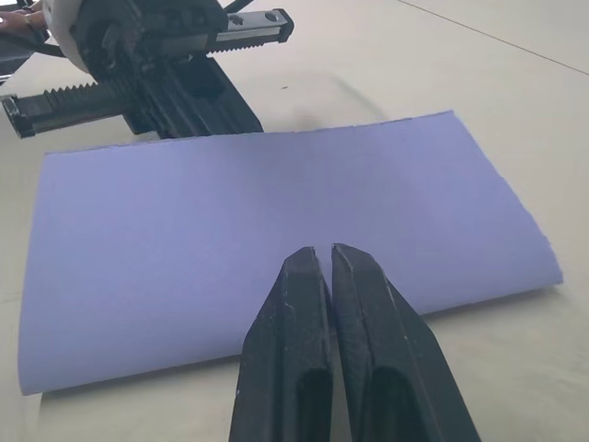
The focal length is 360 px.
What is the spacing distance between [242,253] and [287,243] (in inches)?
0.52

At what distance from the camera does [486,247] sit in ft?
0.358

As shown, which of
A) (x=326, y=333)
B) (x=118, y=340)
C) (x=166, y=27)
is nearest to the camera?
(x=326, y=333)

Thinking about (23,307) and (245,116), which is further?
(245,116)

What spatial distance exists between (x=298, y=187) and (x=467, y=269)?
56mm

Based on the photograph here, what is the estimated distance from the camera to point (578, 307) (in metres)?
0.108

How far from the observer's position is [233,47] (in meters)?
0.145

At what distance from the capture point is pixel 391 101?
0.675 ft

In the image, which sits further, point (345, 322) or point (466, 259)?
point (466, 259)

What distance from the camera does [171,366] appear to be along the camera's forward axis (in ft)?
0.295

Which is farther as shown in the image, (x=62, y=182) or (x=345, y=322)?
(x=62, y=182)

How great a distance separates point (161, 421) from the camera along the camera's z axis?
0.085 metres

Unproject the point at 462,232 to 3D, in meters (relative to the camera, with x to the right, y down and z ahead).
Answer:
(0.052, 0.005, 0.112)

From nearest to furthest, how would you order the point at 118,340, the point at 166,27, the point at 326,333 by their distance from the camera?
1. the point at 326,333
2. the point at 118,340
3. the point at 166,27

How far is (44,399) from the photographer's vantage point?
0.088 meters

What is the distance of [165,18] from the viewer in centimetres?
12.2

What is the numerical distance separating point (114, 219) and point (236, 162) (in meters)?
0.041

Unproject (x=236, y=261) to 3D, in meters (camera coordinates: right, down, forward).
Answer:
(-0.016, 0.012, 0.100)

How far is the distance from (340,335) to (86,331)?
0.212 feet

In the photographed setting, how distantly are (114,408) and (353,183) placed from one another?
0.304 ft

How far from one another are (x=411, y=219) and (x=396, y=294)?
1.90 inches

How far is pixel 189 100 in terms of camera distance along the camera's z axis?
0.139 meters

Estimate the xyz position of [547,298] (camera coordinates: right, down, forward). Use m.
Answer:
(0.074, 0.024, 0.105)
